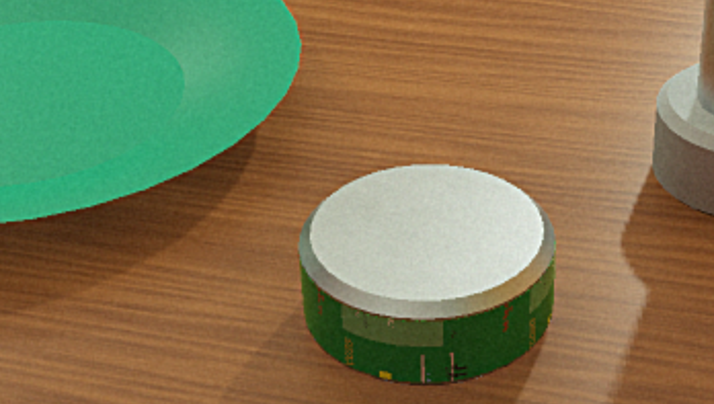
(1) Checking: how far is the can at 427,273 from my camera right now?
Solution: 0.484 m
(2) Under 1 m from the camera, the plate at 3,83? (Y/N)
Solution: Y
(3) distance the plate at 3,83 and the can at 427,273
Solution: 0.256 m
(4) Farther one, the point at 540,267 or the point at 659,52?
Solution: the point at 659,52
